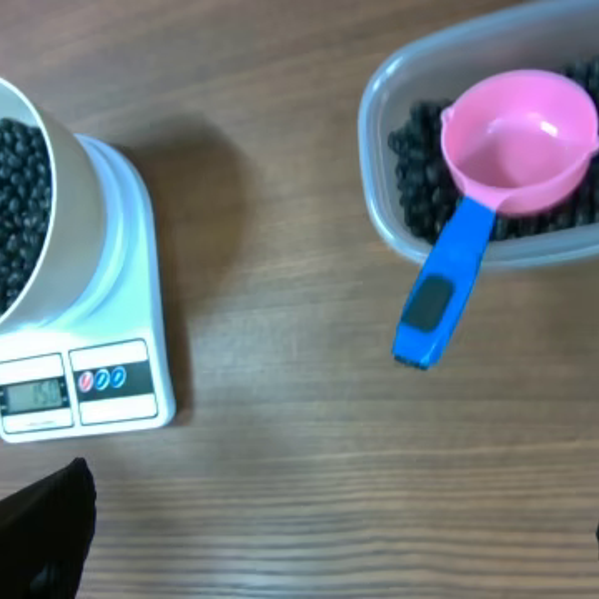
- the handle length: 8.2 centimetres
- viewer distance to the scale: 38.2 centimetres
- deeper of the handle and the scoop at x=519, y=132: the scoop
